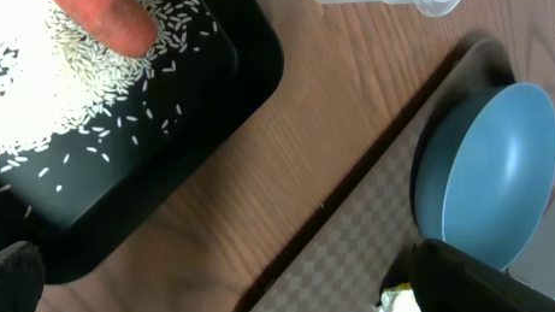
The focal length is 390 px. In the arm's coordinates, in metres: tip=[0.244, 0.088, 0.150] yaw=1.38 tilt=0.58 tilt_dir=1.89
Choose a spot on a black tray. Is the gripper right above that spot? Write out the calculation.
Black tray: pixel (78, 229)
Spot straight below the gripper: (93, 136)
Gap right in the image ~ -0.013 m
Gap up in the image ~ -0.054 m
Image right, in the arm's axes = (cos(yaw), sin(yaw)) = (cos(1.38), sin(1.38)) = (0.190, 0.982)
Image up, in the arm's axes = (-sin(yaw), cos(yaw)) = (-0.982, 0.190)
Move = gap right * image right + gap up * image up = -0.013 * (0.190, 0.982) + (-0.054) * (-0.982, 0.190) = (0.051, -0.023) m
Target = tip + move = (0.244, 0.088) + (0.051, -0.023) = (0.295, 0.065) m
Length of the move = sqrt(0.051**2 + (-0.023)**2) = 0.056 m
Lined up (within 0.02 m)? 0.056 >= 0.02, so no
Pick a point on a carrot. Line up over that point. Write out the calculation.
Carrot: pixel (95, 1)
Spot straight below the gripper: (93, 136)
Gap right in the image ~ -0.002 m
Gap up in the image ~ 0.073 m
Image right, in the arm's axes = (cos(yaw), sin(yaw)) = (cos(1.38), sin(1.38)) = (0.190, 0.982)
Image up, in the arm's axes = (-sin(yaw), cos(yaw)) = (-0.982, 0.190)
Move = gap right * image right + gap up * image up = -0.002 * (0.190, 0.982) + 0.073 * (-0.982, 0.190) = (-0.072, 0.012) m
Target = tip + move = (0.244, 0.088) + (-0.072, 0.012) = (0.172, 0.100) m
Length of the move = sqrt((-0.072)**2 + 0.012**2) = 0.073 m
Lined up already (within 0.02 m)? 0.073 >= 0.02, so no
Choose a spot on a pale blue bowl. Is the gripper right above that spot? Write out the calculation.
Pale blue bowl: pixel (488, 160)
Spot straight below the gripper: (93, 136)
Gap right in the image ~ 0.412 m
Gap up in the image ~ -0.066 m
Image right, in the arm's axes = (cos(yaw), sin(yaw)) = (cos(1.38), sin(1.38)) = (0.190, 0.982)
Image up, in the arm's axes = (-sin(yaw), cos(yaw)) = (-0.982, 0.190)
Move = gap right * image right + gap up * image up = 0.412 * (0.190, 0.982) + (-0.066) * (-0.982, 0.190) = (0.143, 0.392) m
Target = tip + move = (0.244, 0.088) + (0.143, 0.392) = (0.387, 0.480) m
Length of the move = sqrt(0.143**2 + 0.392**2) = 0.417 m
Lined up (within 0.02 m)? 0.417 >= 0.02, so no
